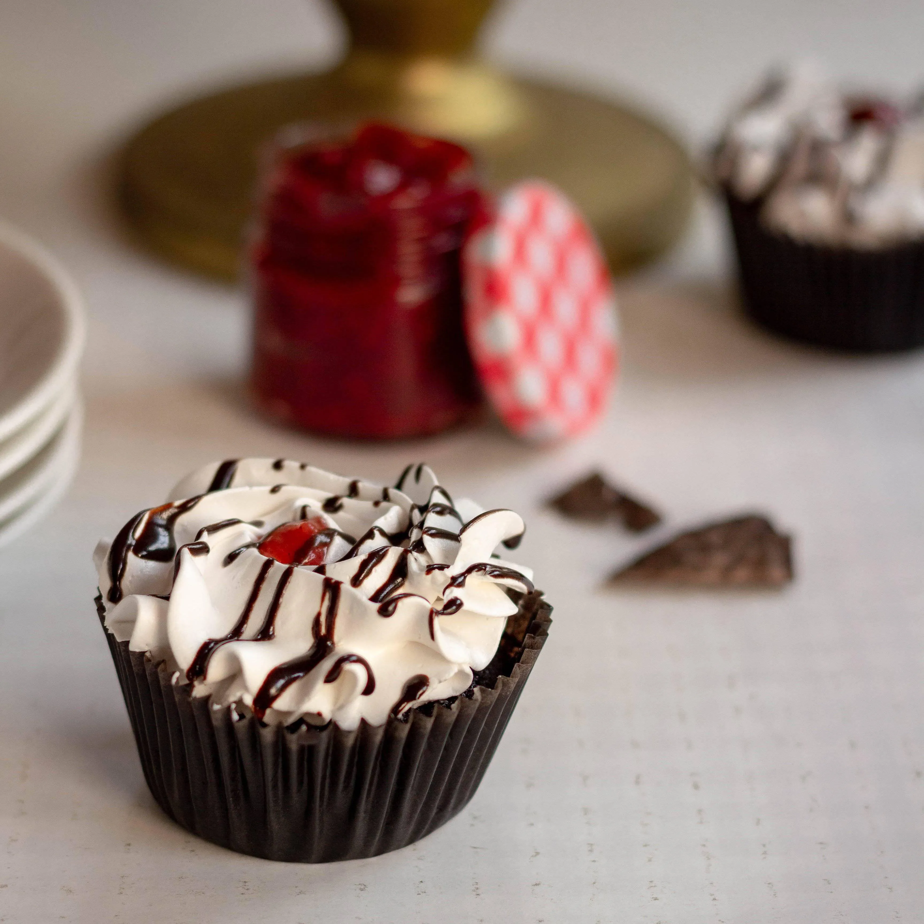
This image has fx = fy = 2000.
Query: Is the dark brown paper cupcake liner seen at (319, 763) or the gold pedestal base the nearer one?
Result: The dark brown paper cupcake liner
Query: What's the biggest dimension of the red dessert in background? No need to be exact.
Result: About 7 cm
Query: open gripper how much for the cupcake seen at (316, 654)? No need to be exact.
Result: About 7 cm
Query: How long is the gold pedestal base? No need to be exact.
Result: About 15 cm
